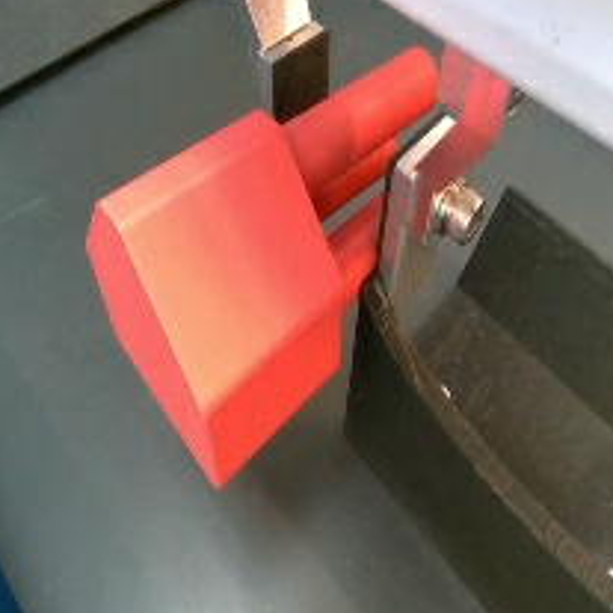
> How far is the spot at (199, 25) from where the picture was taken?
About 320 millimeters.
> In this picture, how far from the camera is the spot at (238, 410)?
105 millimeters from the camera.
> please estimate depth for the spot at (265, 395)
Around 111 millimeters.
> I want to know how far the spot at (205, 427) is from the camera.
Around 100 millimeters.
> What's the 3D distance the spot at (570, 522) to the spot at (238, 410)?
134 millimeters or so.
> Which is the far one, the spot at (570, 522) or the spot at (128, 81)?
The spot at (128, 81), by depth.
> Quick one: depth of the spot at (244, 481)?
That's 181 millimeters.
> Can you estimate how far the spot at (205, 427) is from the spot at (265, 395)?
I'd say 17 millimeters.
